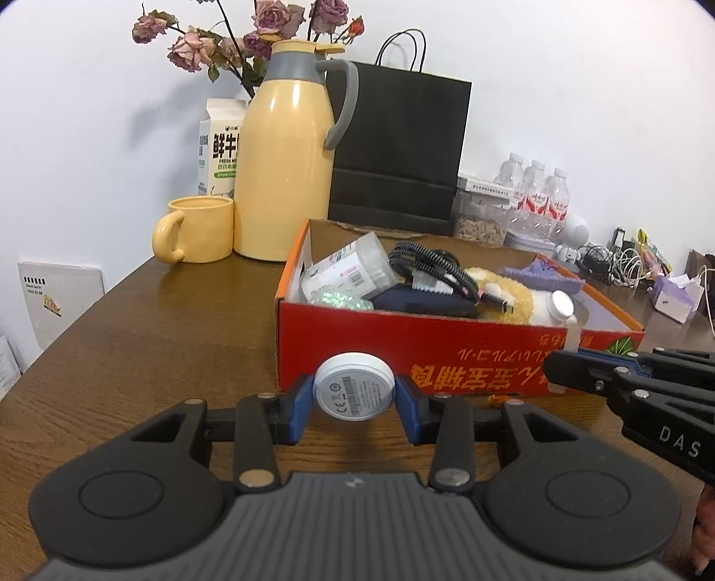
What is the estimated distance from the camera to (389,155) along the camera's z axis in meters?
0.532

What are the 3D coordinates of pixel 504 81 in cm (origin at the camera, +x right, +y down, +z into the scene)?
(32.4, -47.2, 56.1)

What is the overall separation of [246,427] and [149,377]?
17.9 centimetres

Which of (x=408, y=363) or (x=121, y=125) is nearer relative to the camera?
(x=408, y=363)

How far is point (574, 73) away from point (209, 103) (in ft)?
2.640

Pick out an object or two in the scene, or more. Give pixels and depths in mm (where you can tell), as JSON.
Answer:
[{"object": "milk carton", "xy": [221, 148], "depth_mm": 446}, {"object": "black paper bag", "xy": [397, 148], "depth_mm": 527}, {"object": "clear bottle", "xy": [346, 267]}, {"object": "red cardboard box", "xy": [447, 352], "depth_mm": 209}, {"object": "yellow mug", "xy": [196, 230], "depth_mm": 389}, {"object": "yellow thermos", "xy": [288, 156], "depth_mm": 387}]

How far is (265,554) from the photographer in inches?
1.52

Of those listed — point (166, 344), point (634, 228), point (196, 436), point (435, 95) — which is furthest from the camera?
point (634, 228)

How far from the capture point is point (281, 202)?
0.411 meters

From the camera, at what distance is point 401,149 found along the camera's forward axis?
52.8 centimetres

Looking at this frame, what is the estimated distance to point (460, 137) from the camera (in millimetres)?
510

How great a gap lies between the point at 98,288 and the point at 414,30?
98.3 cm

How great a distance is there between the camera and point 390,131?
515mm

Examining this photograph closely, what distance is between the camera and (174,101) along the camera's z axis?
54.6cm

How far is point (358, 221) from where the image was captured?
57.2 cm

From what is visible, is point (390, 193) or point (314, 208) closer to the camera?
point (314, 208)

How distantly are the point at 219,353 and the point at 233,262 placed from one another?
20.4 centimetres

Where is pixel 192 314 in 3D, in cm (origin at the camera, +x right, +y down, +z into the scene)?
(-15.7, 1.6, 29.5)
